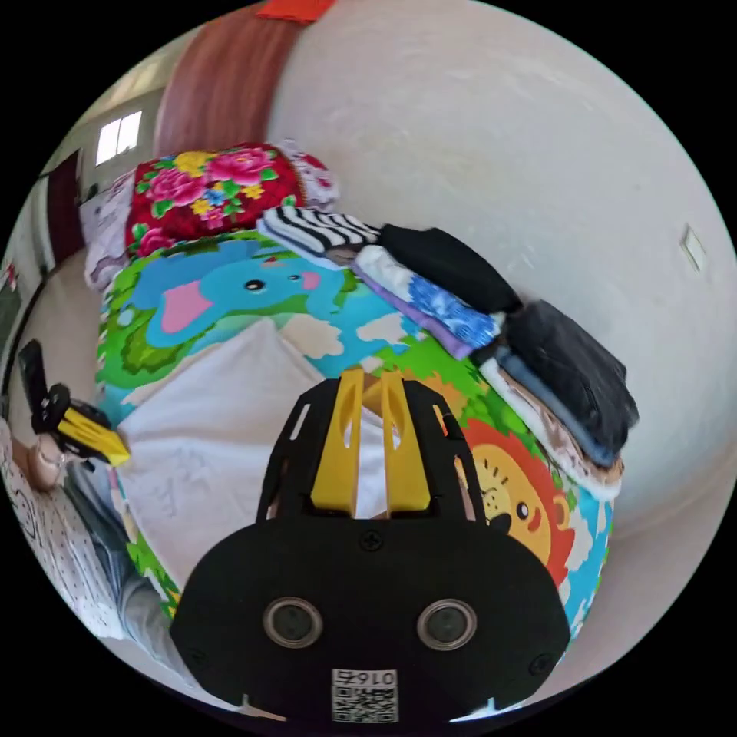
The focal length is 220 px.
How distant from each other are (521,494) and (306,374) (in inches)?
16.28

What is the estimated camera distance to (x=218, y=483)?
0.616 ft

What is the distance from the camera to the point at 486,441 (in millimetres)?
339

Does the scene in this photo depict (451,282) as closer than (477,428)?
No

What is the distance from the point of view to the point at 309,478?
0.210ft

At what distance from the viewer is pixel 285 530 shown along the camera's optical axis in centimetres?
4.5

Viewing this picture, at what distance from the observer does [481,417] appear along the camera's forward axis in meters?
0.373

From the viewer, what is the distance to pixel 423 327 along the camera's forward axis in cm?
49.8

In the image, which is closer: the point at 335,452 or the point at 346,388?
the point at 335,452

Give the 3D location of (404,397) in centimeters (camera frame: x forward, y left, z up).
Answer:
(9.6, -1.5, -1.0)

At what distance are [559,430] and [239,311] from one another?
0.695m

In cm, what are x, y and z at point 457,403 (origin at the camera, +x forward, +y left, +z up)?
(37.6, -16.0, -5.2)

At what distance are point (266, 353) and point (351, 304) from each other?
0.241 meters

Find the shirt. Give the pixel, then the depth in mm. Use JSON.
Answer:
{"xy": [207, 445], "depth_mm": 208}

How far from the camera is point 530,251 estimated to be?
0.506 metres

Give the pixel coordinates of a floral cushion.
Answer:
(207, 192)

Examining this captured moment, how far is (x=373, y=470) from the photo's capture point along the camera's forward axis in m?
0.254

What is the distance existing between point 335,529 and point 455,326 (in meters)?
0.418

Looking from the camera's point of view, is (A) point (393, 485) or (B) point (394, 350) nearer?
(A) point (393, 485)
